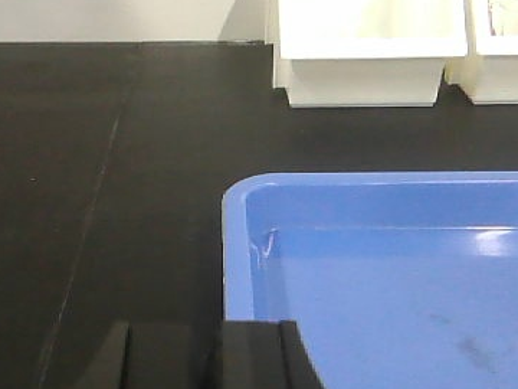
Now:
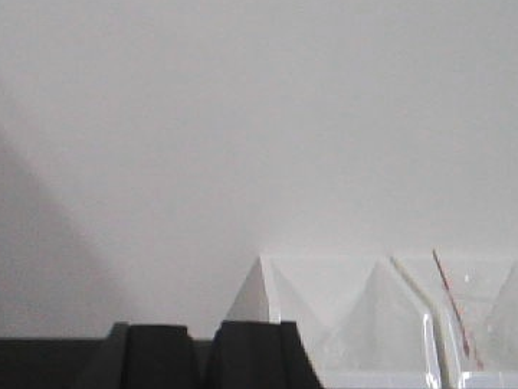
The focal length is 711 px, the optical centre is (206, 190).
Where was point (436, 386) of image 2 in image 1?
[461, 52]
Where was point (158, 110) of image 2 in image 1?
out of view
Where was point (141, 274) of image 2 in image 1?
out of view
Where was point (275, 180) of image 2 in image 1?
out of view
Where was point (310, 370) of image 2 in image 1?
on the gripper
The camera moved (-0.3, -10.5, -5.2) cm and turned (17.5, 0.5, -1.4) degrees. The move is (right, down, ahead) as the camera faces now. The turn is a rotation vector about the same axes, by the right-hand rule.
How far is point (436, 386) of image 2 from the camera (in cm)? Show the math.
Same point in image 1: (461, 52)
Lens distortion: small
Corrected for the turn = (461, 52) rotated by (-17.5, -0.5, 1.4) degrees = (452, 277)
Parallax in y = 277 − 386 = -109 px
Pixels from centre = 277 − 190 = 87 px
Depth = (focal length × move down − pixels from centre × move ahead) / parallax = (711 × (-10.5) − 87 × (-5.2)) / (-109) = (-7465.5 − (-452.4)) / (-109) = -7013.1 / (-109) = 64.3 cm
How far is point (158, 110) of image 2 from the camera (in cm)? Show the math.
Same point in image 1: out of view, so can't triangulate
Estimated depth ≈ 82.0 cm
